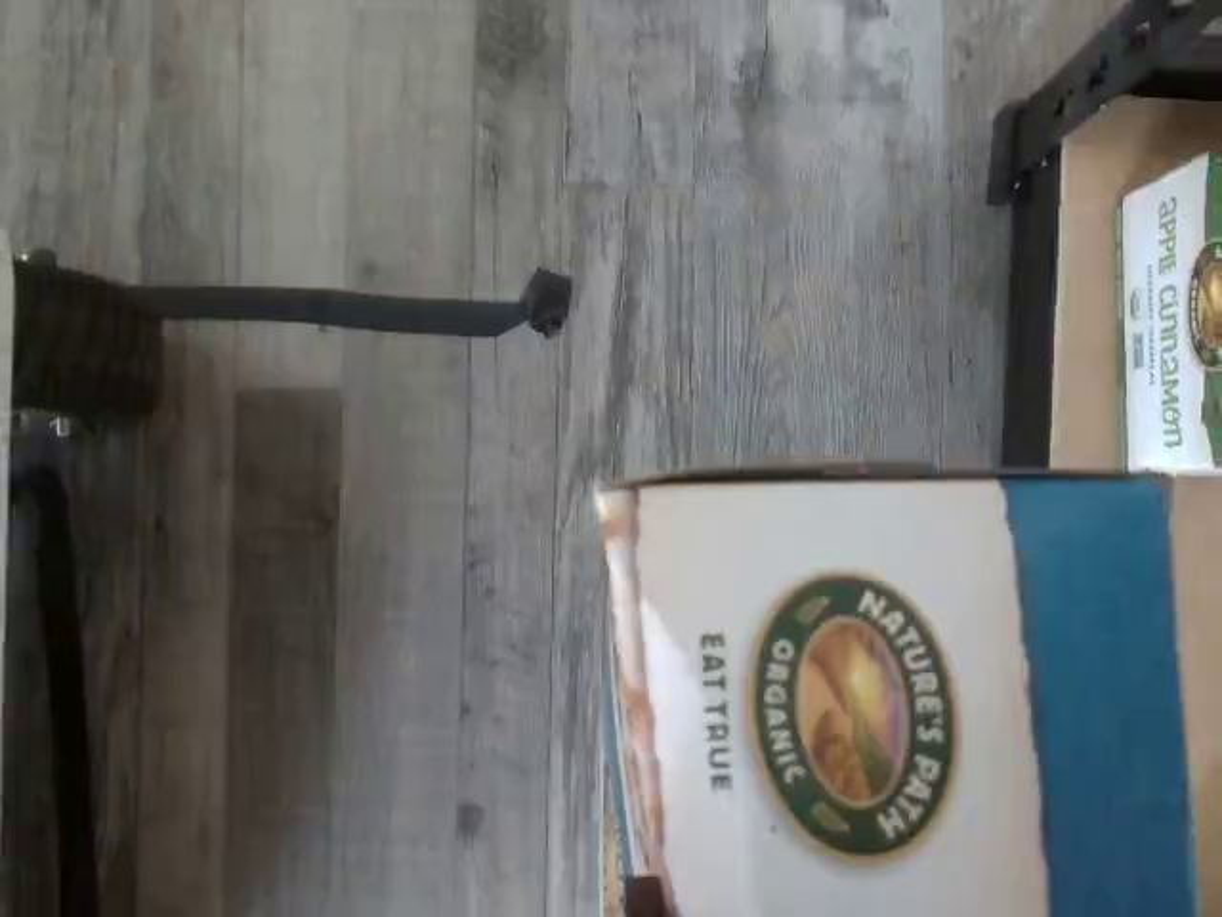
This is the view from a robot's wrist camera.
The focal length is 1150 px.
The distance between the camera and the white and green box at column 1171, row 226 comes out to 47.2 centimetres.
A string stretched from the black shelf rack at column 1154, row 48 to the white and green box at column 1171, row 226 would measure 7.4 centimetres.
